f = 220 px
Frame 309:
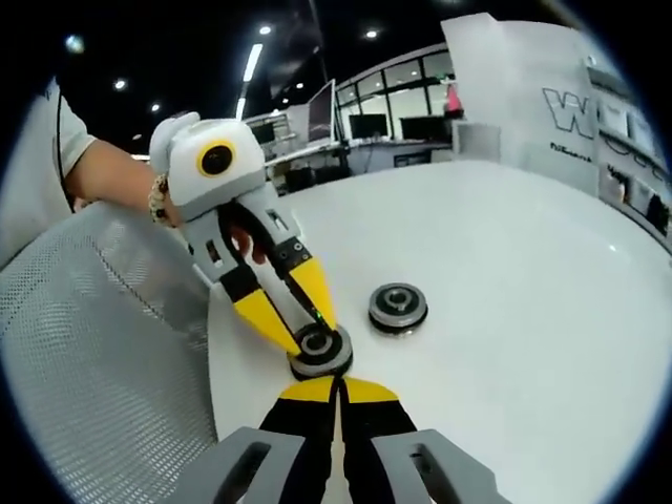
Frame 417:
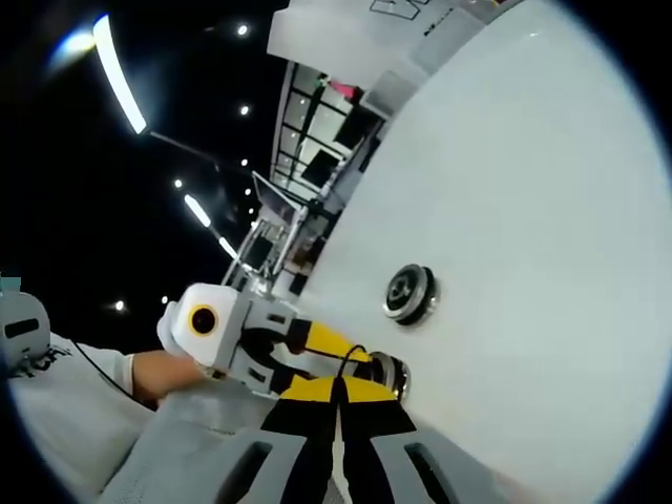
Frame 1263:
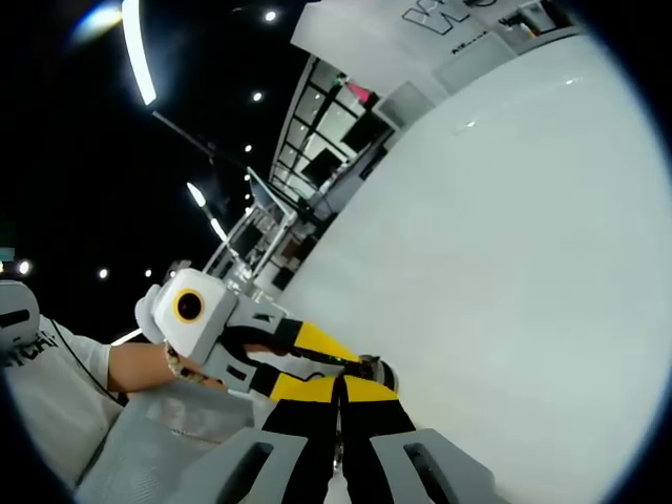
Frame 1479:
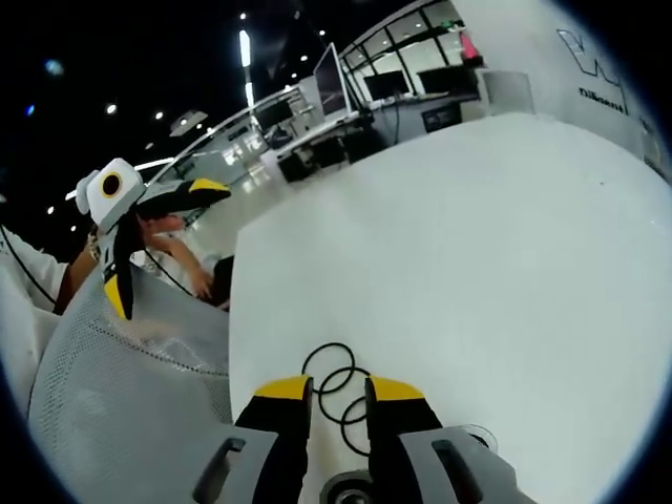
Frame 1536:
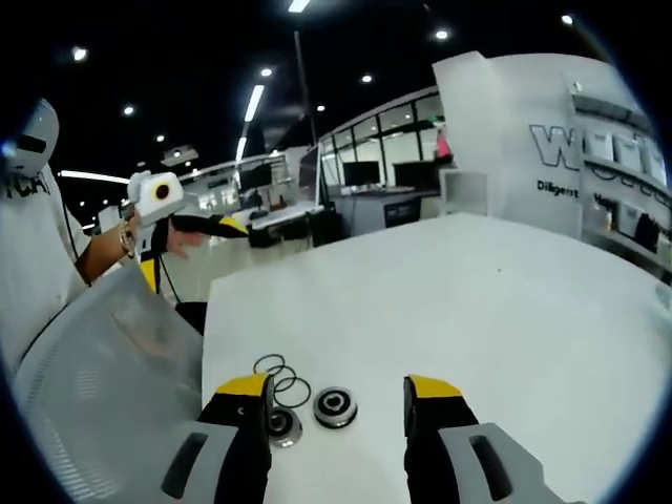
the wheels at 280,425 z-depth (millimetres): 159
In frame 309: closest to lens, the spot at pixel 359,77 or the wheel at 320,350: wheel at 320,350
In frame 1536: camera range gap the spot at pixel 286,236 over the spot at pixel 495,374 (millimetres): 3778
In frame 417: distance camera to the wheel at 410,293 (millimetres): 137
